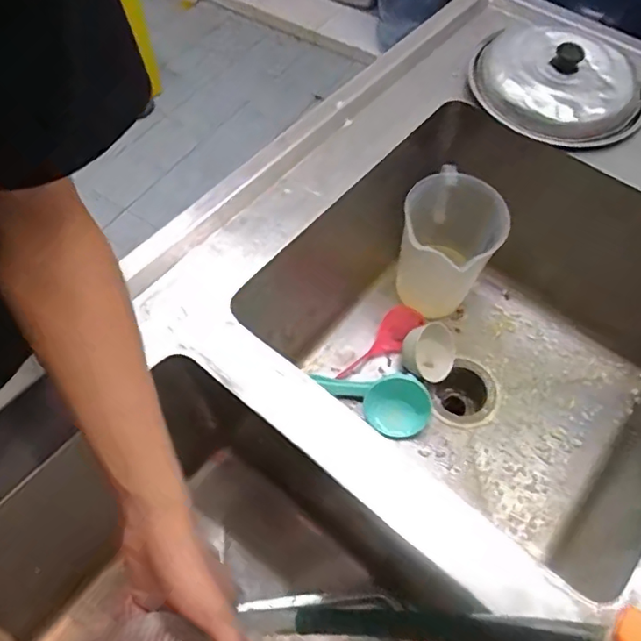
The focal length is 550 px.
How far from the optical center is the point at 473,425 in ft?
2.74

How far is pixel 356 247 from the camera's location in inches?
35.52

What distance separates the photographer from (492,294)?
0.94 m

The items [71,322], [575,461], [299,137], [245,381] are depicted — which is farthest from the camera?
[575,461]

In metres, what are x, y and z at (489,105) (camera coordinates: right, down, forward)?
(0.226, -0.286, 0.715)

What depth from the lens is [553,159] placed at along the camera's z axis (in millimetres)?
719

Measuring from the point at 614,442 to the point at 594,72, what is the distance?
0.52 meters

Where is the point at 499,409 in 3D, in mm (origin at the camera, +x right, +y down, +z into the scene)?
(277, 136, 847)

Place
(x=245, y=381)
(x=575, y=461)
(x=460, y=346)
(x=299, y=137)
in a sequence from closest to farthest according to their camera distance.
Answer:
(x=245, y=381)
(x=299, y=137)
(x=575, y=461)
(x=460, y=346)

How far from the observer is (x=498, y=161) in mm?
799

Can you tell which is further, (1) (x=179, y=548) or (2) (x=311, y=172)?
(2) (x=311, y=172)

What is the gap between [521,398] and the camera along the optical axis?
2.800 feet

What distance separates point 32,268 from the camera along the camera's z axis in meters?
0.38

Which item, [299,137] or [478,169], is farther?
[478,169]

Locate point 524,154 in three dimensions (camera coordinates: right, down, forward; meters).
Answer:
(0.283, -0.230, 0.744)

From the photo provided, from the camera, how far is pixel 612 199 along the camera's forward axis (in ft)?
2.33

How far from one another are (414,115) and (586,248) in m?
0.33

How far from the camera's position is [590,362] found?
34.23 inches

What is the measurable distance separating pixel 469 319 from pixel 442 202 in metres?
0.22

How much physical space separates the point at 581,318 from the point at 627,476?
25.7 cm

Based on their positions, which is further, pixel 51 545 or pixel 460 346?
pixel 460 346

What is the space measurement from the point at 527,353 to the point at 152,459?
670 mm

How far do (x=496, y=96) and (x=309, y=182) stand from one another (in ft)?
0.92
